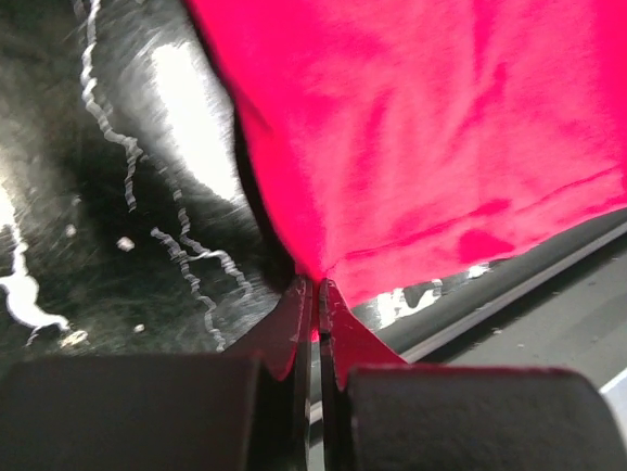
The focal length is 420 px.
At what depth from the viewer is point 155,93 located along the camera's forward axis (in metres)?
0.12

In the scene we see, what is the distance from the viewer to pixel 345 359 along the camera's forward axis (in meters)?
0.08

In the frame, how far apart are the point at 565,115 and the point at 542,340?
14.6cm

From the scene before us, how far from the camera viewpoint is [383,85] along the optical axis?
0.15 m

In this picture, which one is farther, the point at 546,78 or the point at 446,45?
the point at 546,78

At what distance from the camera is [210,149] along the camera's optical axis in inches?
5.24

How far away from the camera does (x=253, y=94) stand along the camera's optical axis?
0.13 metres

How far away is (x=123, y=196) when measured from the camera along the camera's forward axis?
0.13 metres

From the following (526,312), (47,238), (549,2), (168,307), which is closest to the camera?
(47,238)

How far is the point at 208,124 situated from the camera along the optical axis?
0.13m

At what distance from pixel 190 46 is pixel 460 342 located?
0.640 feet

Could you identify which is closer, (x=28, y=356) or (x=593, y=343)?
(x=28, y=356)

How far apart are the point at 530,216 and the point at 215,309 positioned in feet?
0.49

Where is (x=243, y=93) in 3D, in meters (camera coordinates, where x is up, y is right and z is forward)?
(0.042, -0.021, 0.127)

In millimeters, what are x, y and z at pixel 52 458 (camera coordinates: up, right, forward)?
(-16, -18, 30)

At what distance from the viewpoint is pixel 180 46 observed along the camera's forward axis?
119 mm

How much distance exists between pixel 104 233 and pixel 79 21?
5.7cm

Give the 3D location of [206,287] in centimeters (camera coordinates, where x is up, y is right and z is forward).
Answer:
(-1.8, -3.7, 14.8)

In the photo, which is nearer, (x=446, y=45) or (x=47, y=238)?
(x=47, y=238)

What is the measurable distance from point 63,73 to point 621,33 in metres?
0.22

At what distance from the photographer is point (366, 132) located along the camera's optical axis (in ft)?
0.49

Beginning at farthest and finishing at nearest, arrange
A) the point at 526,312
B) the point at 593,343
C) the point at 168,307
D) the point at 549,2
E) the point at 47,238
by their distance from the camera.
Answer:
the point at 593,343, the point at 526,312, the point at 549,2, the point at 168,307, the point at 47,238

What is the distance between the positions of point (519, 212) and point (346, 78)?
0.350 ft
